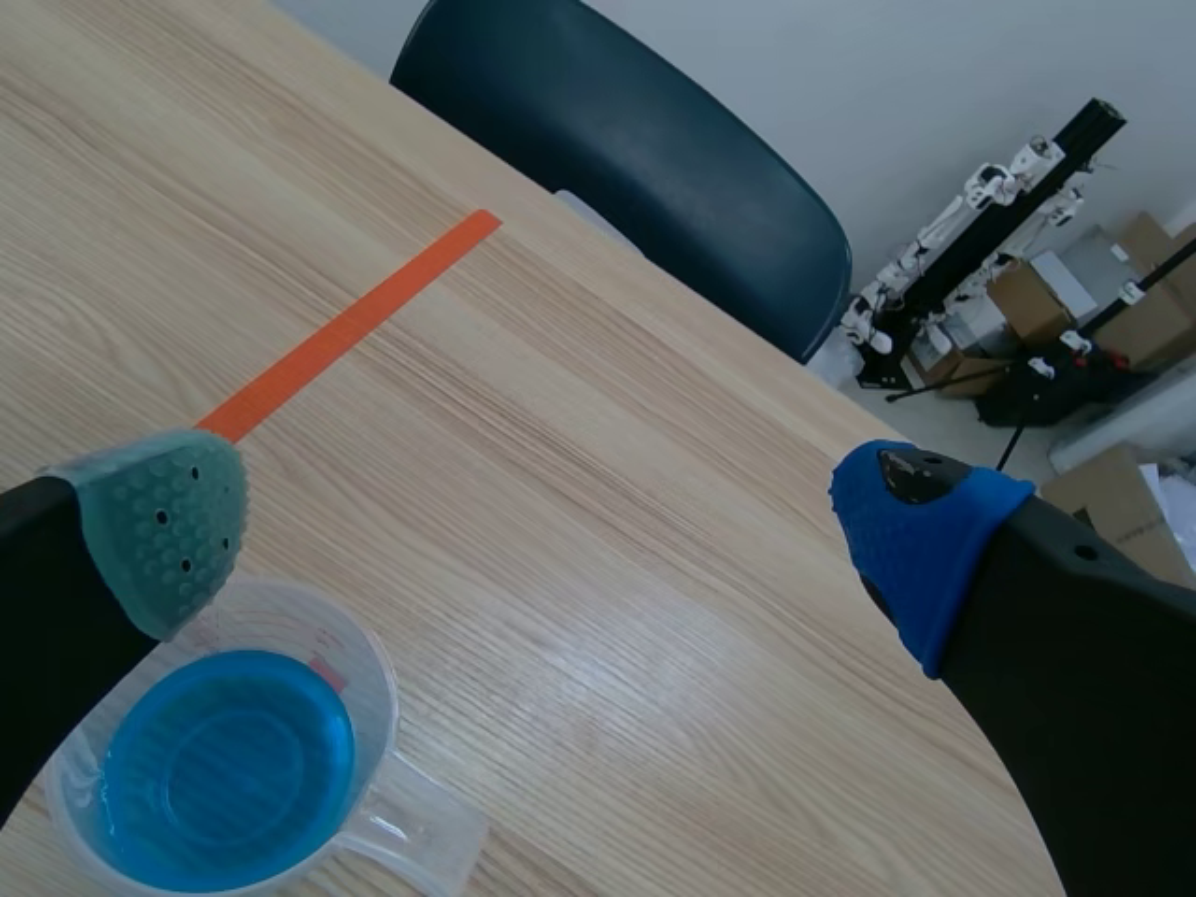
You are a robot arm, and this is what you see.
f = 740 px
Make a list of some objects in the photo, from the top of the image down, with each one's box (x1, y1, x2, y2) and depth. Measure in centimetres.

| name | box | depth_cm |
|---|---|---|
| dark blue chair | [391, 0, 850, 363] | 59.6 |
| orange tape strip | [196, 211, 501, 443] | 36.7 |
| cardboard box | [1095, 213, 1196, 370] | 185.8 |
| cardboard box | [989, 263, 1073, 348] | 182.5 |
| cardboard box | [908, 333, 1007, 398] | 185.8 |
| cardboard box | [1041, 445, 1196, 589] | 173.6 |
| clear plastic measuring cup | [47, 577, 488, 897] | 29.1 |

